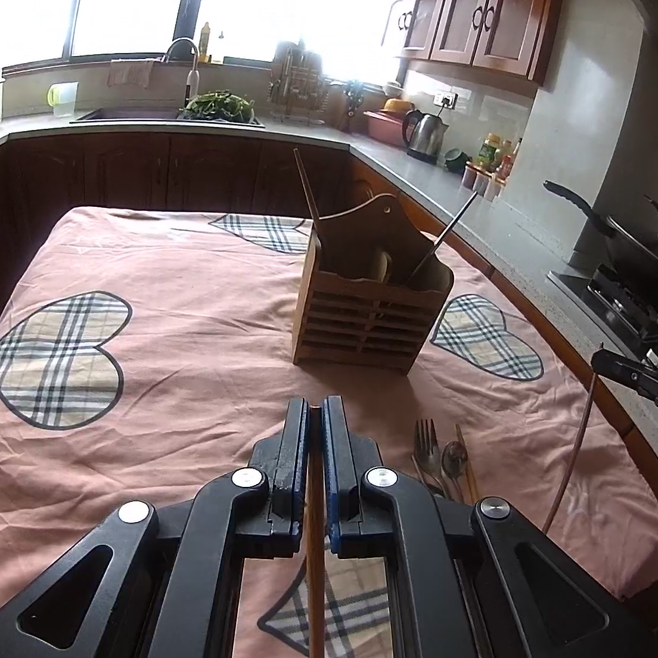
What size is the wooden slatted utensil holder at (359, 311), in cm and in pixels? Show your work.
Physical span ~ 19.0 cm
Edges: (360, 364), (393, 196)
Apparent span = sqrt((393 - 360)**2 + (364 - 196)**2) = 171 px
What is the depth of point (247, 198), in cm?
144.9
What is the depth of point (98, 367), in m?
0.33
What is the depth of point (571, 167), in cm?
78.0
